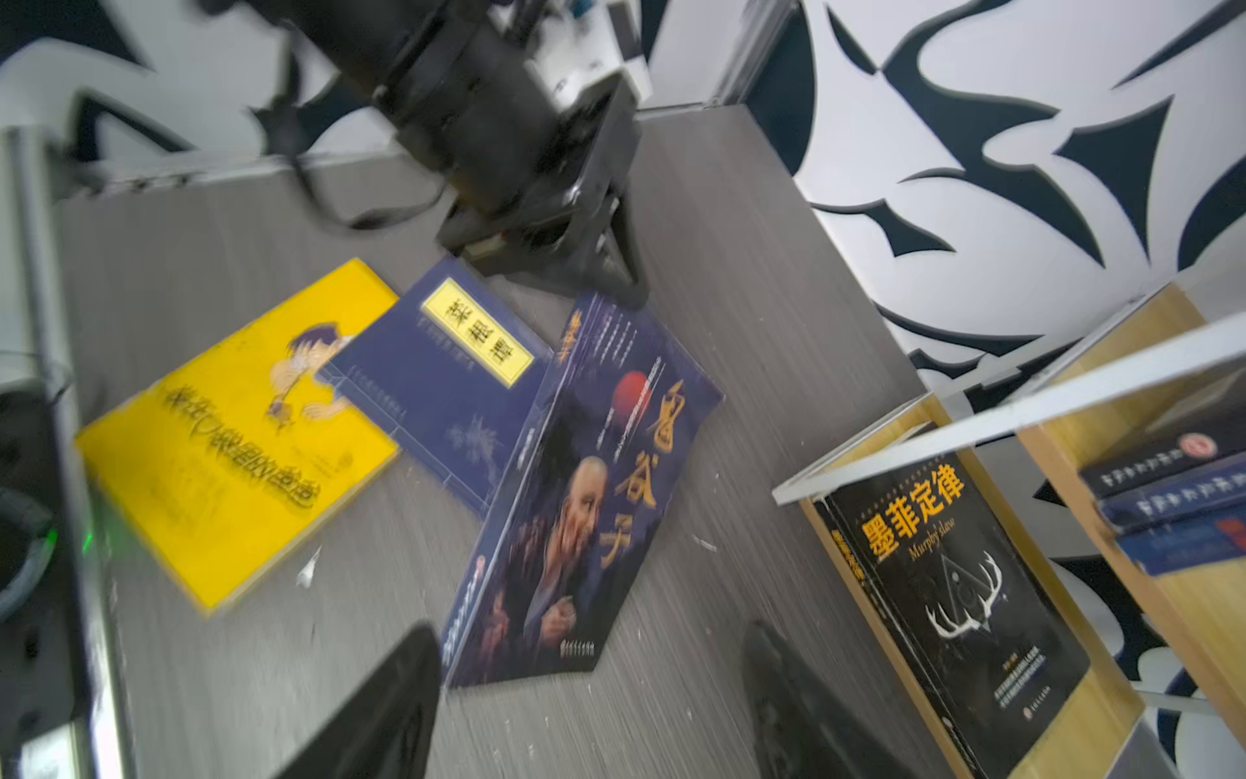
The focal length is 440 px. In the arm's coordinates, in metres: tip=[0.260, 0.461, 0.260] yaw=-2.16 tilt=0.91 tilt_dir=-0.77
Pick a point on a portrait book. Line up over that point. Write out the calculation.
Portrait book: pixel (592, 485)
Going straight down, the gripper lands at: (527, 622)
Gap right in the image ≈ 0.035 m
Gap up in the image ≈ 0.069 m
Image right, in the arm's axes = (cos(yaw), sin(yaw)) = (cos(-2.16), sin(-2.16)) = (-0.556, -0.831)
Image up, in the arm's axes = (-sin(yaw), cos(yaw)) = (0.831, -0.556)
Move = gap right × image right + gap up × image up = 0.035 × (-0.556, -0.831) + 0.069 × (0.831, -0.556) = (0.038, -0.067) m
Goal = tip + move = (0.260, 0.461) + (0.038, -0.067) = (0.298, 0.394) m
Distance to move = √(0.038² + (-0.067)²) = 0.077 m
Lined up to begin with (within 0.02 m)? 0.077 ≥ 0.02, so no
